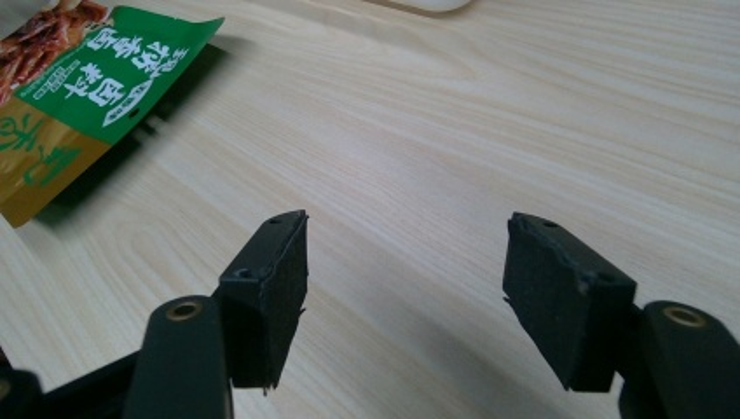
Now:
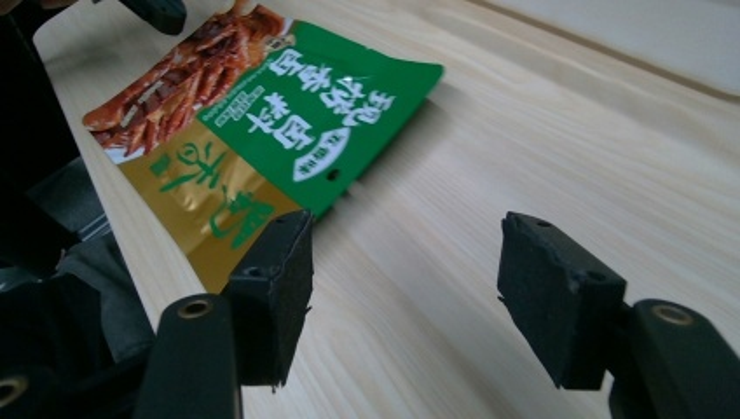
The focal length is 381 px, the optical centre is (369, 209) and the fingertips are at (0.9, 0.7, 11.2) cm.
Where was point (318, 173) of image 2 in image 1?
[122, 116]
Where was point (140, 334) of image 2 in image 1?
out of view
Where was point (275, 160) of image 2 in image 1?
[90, 116]
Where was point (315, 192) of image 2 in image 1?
[117, 130]
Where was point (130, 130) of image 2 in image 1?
out of view
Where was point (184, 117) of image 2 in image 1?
[1, 97]
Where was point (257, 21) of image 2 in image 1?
[81, 13]
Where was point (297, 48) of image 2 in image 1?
[114, 27]
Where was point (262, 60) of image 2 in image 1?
[81, 40]
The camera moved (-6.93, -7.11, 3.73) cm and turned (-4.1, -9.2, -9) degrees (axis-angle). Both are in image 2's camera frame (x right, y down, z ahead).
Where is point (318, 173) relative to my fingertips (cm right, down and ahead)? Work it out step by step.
Same point in image 1: (122, 116)
Lens distortion: small
Without the rotation = (122, 116) rotated by (4.1, 9.2, 9) degrees = (215, 65)
Shift in y = 65 − 173 = -108 px
Pixels from centre = 65 − 209 = -144 px
Depth = (focal length × move down − pixels from centre × move ahead) ÷ shift = (381 × (-7.11) − (-144) × 3.73) ÷ (-108) = (-2708.91 − (-537.12)) ÷ (-108) = -2171.79 ÷ (-108) = 20.1 cm
Right of the camera = (x − centre x) × depth ÷ focal length = (318 − 369) × 20.1 ÷ 381 = -2.7 cm
Down from the camera = (y − centre y) × depth ÷ focal length = (173 − 209) × 20.1 ÷ 381 = -1.9 cm
Offset = (right, down, depth) − fingertips = (-2.7, -1.9, 20.1) − (0.9, 0.7, 11.2) = (-3.6, -2.6, 8.9) cm
Between the fingers? no
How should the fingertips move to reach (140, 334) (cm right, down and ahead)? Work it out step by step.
Same point in image 1: out of view, so can't triangulate
Depth by eye ≈ 26.9 cm
Right of the camera ≈ -16.3 cm
Down from the camera ≈ 8.9 cm
Offset = (right, down, depth) − fingertips = (-16.3, 8.9, 26.9) − (0.9, 0.7, 11.2) = (-17.2, 8.2, 15.7) cm
Between the fingers? no
